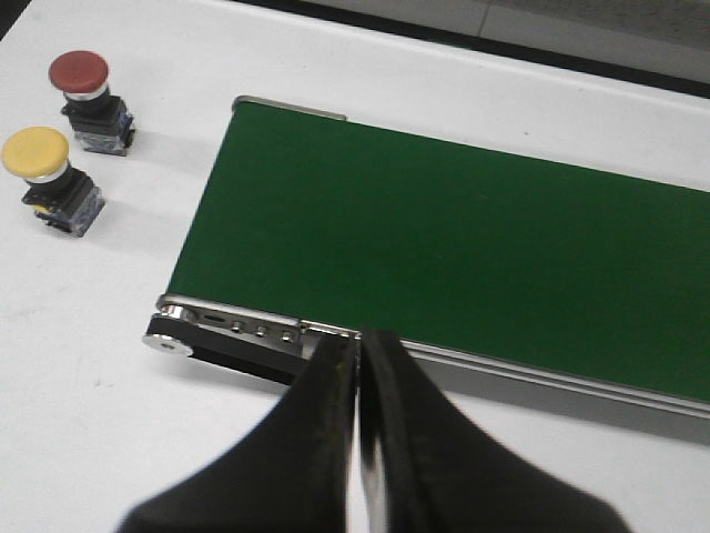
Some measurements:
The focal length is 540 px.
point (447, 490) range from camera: 6.1 centimetres.
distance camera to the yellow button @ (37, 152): 33.3 centimetres.
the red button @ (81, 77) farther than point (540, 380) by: 5.7 centimetres.
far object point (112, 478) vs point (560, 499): Point (112, 478).
